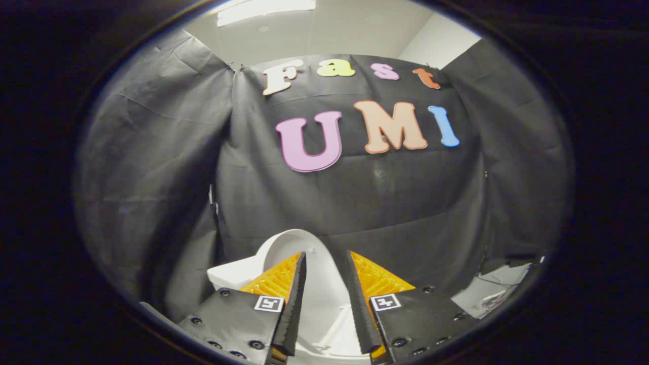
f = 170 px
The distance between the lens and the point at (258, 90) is 82.5cm.
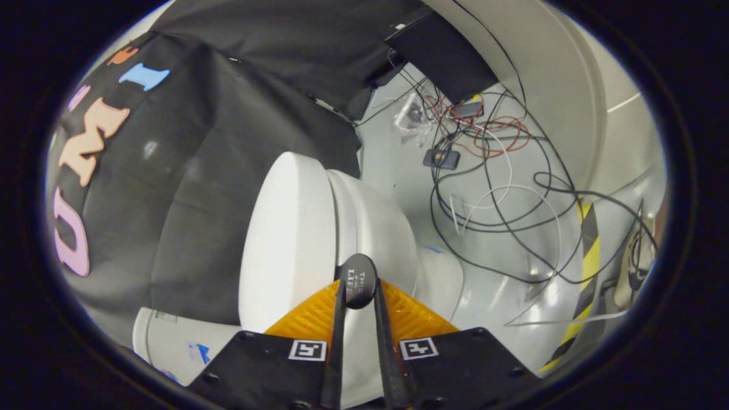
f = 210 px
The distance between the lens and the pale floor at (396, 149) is 76.4cm.
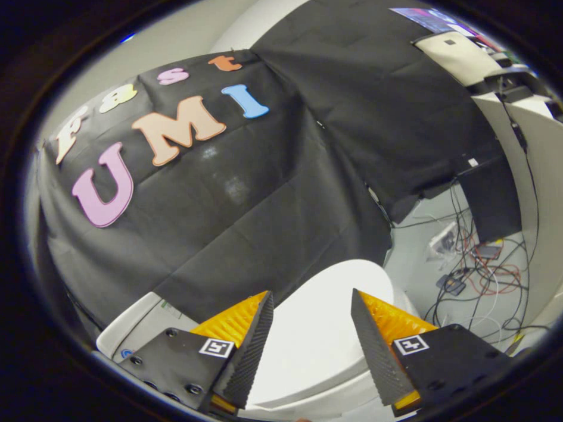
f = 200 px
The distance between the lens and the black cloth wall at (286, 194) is 85.9cm.
